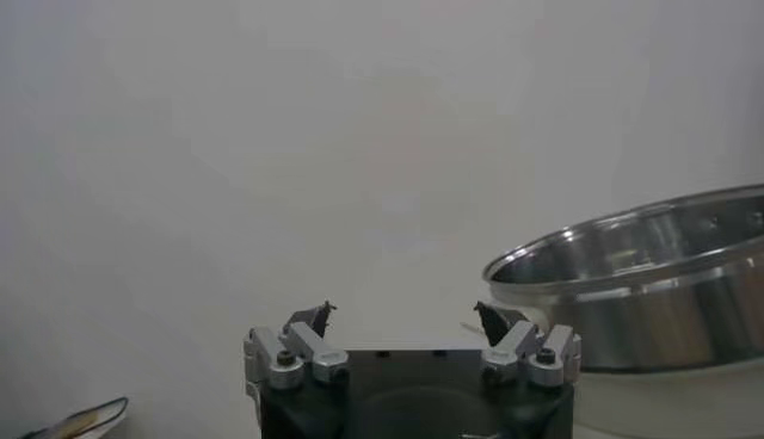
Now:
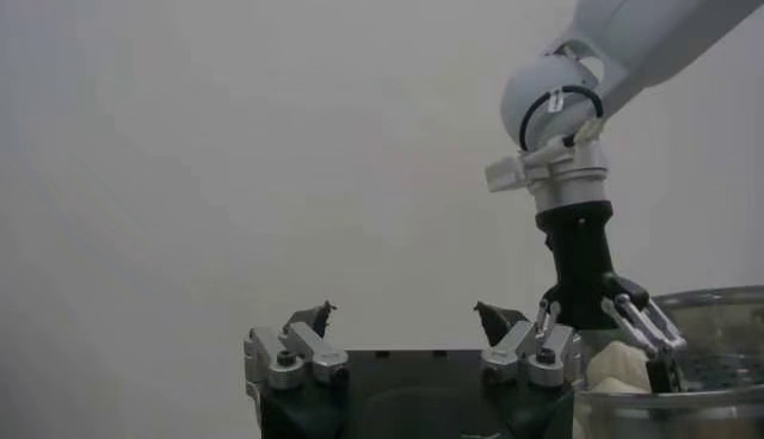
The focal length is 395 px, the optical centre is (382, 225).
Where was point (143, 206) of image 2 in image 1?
[106, 155]
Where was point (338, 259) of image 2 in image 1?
[313, 199]
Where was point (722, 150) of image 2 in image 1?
[684, 77]
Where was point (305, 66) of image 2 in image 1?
out of view
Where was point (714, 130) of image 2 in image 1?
[677, 56]
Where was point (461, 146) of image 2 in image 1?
[431, 79]
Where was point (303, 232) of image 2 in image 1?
[276, 173]
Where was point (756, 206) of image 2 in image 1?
[713, 131]
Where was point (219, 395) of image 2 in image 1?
[204, 339]
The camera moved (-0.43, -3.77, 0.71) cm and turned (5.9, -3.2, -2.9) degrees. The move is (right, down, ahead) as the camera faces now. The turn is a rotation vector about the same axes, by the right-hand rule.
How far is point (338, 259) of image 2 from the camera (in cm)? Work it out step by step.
Same point in image 1: (313, 199)
Lens distortion: small
Corrected for the turn = (313, 199) rotated by (-5.9, 3.2, 2.9) degrees = (336, 237)
Shift in y = 237 - 259 = -22 px
Pixels from centre = 237 - 225 = 12 px
Depth = (focal length · move down - pixels from centre · move ahead) / shift = (395 · (-3.77) - 12 · 0.71) / (-22) = (-1489.15 - 8.52) / (-22) = -1497.67 / (-22) = 68.1 cm
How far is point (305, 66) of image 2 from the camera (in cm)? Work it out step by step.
Same point in image 1: out of view, so can't triangulate
Estimated depth ≈ 66.5 cm
